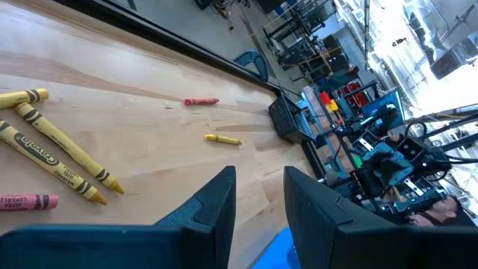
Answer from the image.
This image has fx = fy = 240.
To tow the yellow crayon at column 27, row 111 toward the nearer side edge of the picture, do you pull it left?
Yes.
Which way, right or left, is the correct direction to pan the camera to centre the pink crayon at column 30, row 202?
Left.
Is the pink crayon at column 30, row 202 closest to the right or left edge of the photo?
Left.
